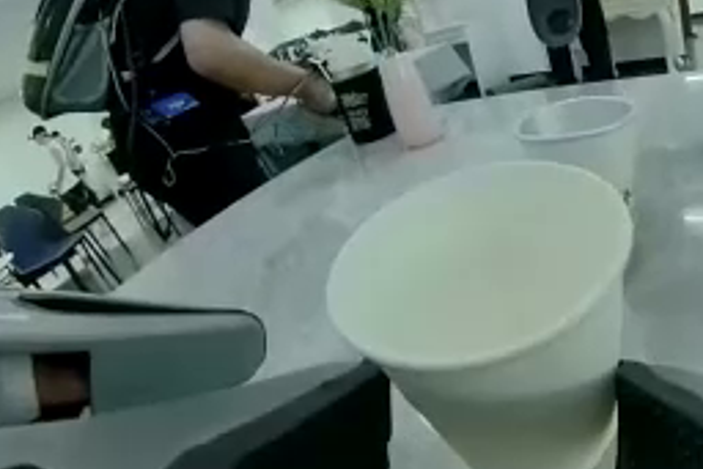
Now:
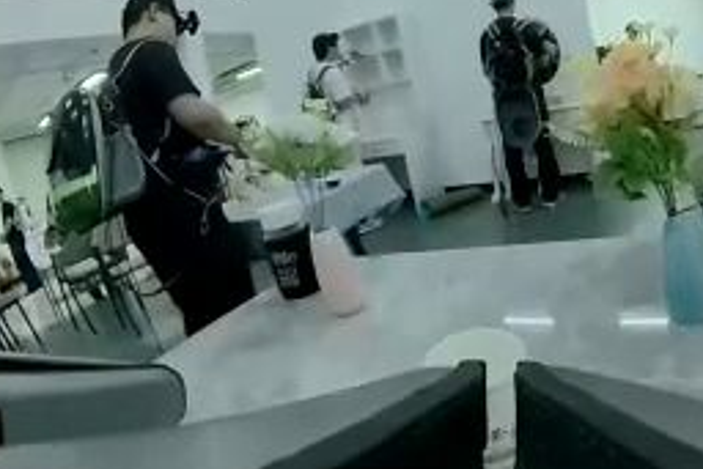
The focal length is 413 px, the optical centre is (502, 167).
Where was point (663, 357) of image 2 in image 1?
out of view
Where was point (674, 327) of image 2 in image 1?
out of view
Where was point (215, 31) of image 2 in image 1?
out of view
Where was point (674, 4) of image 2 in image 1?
out of view
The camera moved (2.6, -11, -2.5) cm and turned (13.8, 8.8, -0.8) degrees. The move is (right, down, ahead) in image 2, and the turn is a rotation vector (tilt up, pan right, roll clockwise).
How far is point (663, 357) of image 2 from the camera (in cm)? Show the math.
In image 1: out of view, so can't triangulate
Depth by eye ≈ 36.1 cm
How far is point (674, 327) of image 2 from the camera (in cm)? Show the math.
In image 1: out of view, so can't triangulate
Depth by eye ≈ 40.2 cm
